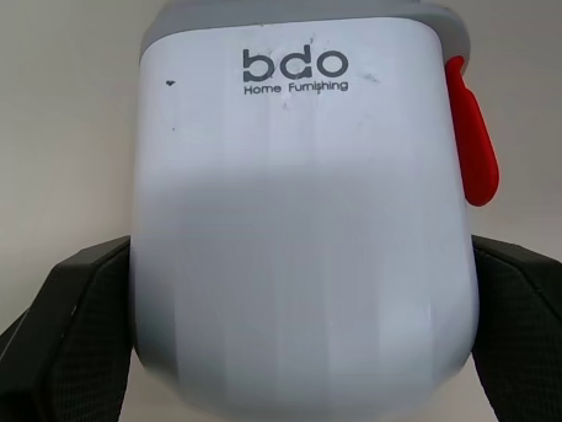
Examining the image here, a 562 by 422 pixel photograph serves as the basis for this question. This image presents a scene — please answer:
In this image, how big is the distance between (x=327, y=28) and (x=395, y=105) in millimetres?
19

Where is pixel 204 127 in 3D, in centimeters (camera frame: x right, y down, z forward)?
(-1.4, -1.5, 8.5)

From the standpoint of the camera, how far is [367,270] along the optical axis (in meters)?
0.076

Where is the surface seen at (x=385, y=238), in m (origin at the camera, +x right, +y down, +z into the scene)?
(0.017, 0.004, 0.078)

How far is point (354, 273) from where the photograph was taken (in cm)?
7.6

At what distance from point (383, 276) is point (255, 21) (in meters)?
0.052

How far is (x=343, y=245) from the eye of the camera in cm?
7.7

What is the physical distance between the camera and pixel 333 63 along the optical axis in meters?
0.088

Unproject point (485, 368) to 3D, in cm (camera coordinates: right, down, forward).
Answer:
(3.7, 2.8, 8.7)

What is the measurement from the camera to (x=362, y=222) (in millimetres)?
79

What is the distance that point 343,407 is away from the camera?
2.85 inches

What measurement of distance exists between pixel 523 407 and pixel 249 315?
0.147ft

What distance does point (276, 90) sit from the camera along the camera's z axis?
86 mm

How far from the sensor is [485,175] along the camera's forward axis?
0.333ft

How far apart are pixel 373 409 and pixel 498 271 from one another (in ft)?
0.104

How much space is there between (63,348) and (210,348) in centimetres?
2.2

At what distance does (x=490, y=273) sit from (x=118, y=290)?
0.065m

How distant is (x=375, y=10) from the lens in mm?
92
